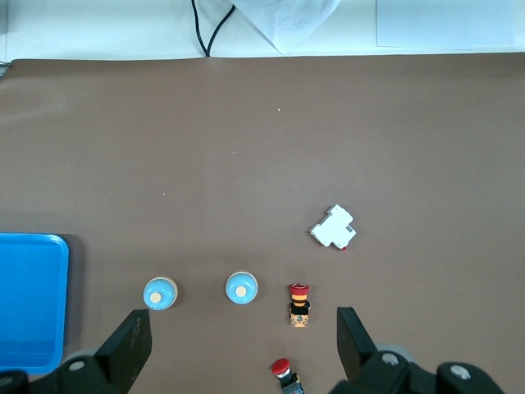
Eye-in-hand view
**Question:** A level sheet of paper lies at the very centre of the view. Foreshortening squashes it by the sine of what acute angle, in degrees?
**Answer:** 87

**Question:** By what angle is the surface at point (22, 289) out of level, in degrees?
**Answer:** 0

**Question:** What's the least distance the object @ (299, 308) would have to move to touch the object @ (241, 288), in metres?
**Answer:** 0.065

